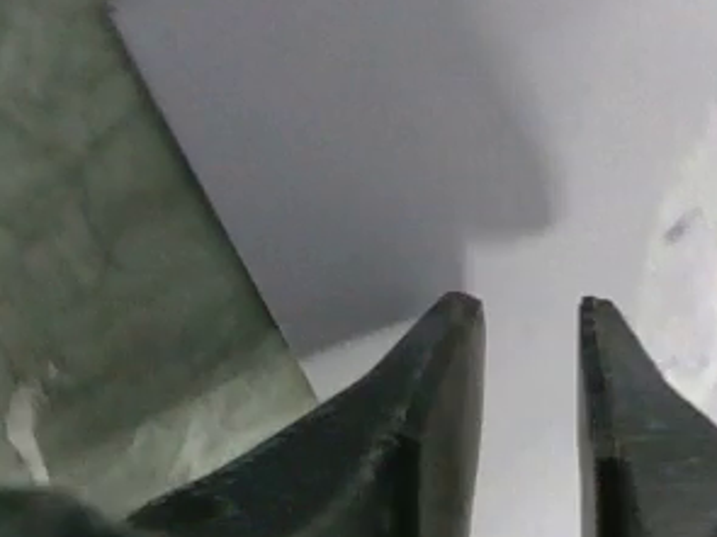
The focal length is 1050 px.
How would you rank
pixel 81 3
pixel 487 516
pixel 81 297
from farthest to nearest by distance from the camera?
1. pixel 487 516
2. pixel 81 297
3. pixel 81 3

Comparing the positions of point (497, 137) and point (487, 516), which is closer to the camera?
point (497, 137)

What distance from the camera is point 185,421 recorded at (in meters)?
0.146

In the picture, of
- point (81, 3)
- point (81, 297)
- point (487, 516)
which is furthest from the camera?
point (487, 516)

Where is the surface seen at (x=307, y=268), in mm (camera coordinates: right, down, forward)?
(-6, 0, 140)

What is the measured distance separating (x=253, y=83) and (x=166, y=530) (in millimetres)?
57

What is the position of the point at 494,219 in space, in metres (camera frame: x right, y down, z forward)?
(0.020, -0.007, 0.154)

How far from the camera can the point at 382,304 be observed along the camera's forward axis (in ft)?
0.498

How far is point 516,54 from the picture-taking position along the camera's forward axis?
13.6 centimetres

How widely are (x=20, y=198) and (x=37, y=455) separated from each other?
0.122 ft

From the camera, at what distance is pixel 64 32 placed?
0.104 m

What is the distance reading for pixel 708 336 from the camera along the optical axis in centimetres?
21.7

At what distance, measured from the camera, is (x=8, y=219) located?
0.372 ft

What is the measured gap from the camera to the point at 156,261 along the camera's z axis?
0.127 meters

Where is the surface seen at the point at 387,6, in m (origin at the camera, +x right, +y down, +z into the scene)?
(0.004, -0.030, 0.120)

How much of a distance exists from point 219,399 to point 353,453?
2.29 inches

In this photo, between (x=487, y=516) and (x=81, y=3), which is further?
(x=487, y=516)

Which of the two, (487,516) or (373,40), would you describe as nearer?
(373,40)

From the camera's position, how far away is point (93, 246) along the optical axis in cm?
12.1

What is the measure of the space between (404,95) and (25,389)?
2.14 inches

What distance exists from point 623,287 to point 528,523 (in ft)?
0.202

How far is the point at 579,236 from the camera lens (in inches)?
6.64
